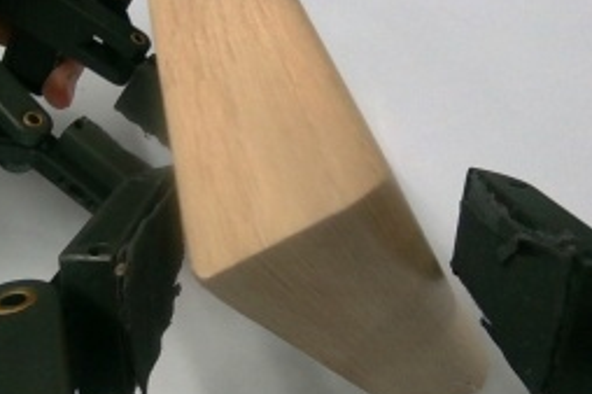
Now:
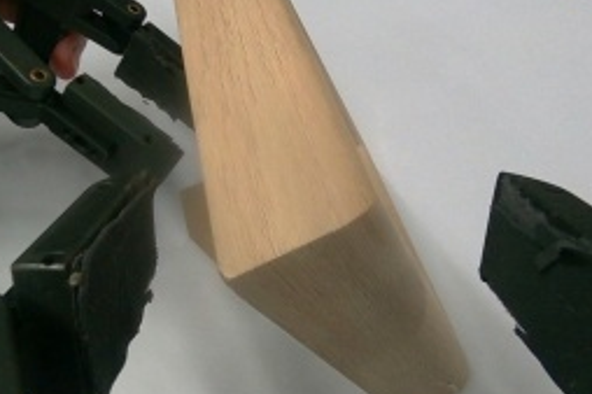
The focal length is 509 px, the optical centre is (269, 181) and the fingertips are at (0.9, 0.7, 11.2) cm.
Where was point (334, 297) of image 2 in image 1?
[340, 295]
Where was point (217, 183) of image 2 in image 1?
[190, 161]
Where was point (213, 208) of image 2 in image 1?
[183, 193]
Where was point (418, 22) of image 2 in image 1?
out of view
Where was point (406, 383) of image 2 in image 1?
[419, 385]
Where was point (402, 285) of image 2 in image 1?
[419, 278]
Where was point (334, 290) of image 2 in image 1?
[338, 286]
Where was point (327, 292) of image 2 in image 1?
[329, 289]
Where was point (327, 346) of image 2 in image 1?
[330, 351]
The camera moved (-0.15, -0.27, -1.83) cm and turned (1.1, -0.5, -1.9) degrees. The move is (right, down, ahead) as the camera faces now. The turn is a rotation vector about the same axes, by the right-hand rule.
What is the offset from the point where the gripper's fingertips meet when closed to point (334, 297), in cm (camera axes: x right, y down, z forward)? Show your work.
Match in image 1: (340, 295)
Lens distortion: small
Corrected for the turn = (340, 295) rotated by (-1.1, 0.5, 1.9) degrees = (341, 308)
Shift in y = 308 - 297 = 11 px
Pixels from centre = 308 - 181 = 127 px
Depth = (focal length * move down - pixels from centre * move ahead) / shift = (509 * (-0.27) - 127 * (-1.83)) / 11 = (-137.43 - (-232.41)) / 11 = 94.98 / 11 = 8.6 cm
Right of the camera = (x - centre x) * depth / focal length = (334 - 269) * 8.6 / 509 = 1.1 cm
Down from the camera = (y - centre y) * depth / focal length = (297 - 181) * 8.6 / 509 = 2.0 cm
From the fingertips = (right, down, depth) - fingertips = (1.1, 2.0, 8.6) - (0.9, 0.7, 11.2) = (0.2, 1.3, -2.6) cm
If I closed now, would that point be between the fingertips? maybe
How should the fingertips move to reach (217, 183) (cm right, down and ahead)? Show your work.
Match in image 1: (190, 161)
Lens distortion: small
Corrected for the turn = (190, 161) rotated by (-1.1, 0.5, 1.9) degrees = (195, 168)
Shift in x = 195 - 217 = -22 px
Pixels from centre = 195 - 269 = -74 px
Depth = (focal length * move right - pixels from centre * move ahead) / shift = (509 * (-0.15) - (-74) * (-1.83)) / (-22) = (-76.35 - 135.42) / (-22) = -211.77 / (-22) = 9.6 cm
Right of the camera = (x - centre x) * depth / focal length = (217 - 269) * 9.6 / 509 = -1.0 cm
Down from the camera = (y - centre y) * depth / focal length = (183 - 181) * 9.6 / 509 = 0.0 cm
From the fingertips = (right, down, depth) - fingertips = (-1.0, 0.0, 9.6) - (0.9, 0.7, 11.2) = (-1.9, -0.7, -1.6) cm
If I closed now, would that point be between the fingertips? maybe
